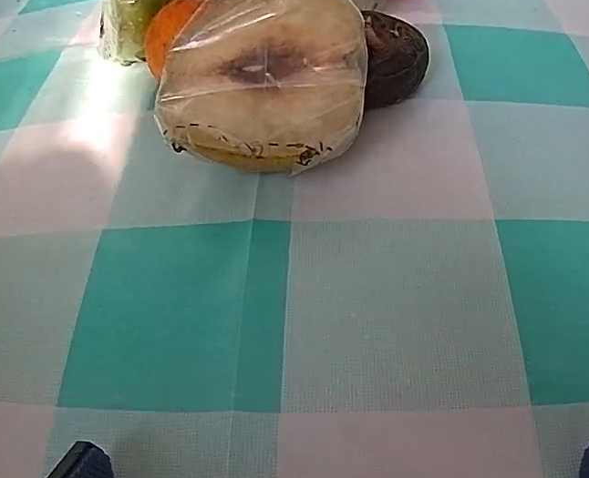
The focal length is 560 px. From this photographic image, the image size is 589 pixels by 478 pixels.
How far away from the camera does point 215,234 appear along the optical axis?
155 mm

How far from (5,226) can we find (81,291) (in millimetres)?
46

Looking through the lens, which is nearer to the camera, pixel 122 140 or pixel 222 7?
pixel 222 7

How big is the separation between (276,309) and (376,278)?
2.6cm

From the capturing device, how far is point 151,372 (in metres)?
0.129

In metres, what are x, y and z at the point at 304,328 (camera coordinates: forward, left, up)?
(0.133, -0.002, -0.021)

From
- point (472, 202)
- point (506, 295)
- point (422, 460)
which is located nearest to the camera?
point (422, 460)

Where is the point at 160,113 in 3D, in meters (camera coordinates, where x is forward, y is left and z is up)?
(0.156, 0.039, 0.036)

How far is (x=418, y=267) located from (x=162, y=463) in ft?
0.260

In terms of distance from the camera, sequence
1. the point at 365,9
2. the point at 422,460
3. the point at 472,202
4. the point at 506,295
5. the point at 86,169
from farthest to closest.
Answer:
the point at 365,9
the point at 86,169
the point at 472,202
the point at 506,295
the point at 422,460

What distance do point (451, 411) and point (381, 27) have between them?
0.127 metres

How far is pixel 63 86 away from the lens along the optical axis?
21.7cm

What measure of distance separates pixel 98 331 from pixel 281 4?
0.106 m

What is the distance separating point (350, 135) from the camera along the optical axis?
0.152 metres

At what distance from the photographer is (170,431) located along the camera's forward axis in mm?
119

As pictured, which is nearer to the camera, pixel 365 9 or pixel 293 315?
pixel 293 315

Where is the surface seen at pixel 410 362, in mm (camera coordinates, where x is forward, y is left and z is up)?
(125, -27, -28)

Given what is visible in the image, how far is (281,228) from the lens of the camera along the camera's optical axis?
154 mm

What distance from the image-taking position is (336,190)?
0.162 m

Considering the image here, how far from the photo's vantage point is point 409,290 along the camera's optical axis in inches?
5.42

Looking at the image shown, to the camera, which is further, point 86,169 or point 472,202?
point 86,169

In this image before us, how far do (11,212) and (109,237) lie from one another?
4.4cm

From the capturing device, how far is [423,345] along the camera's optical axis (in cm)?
12.8
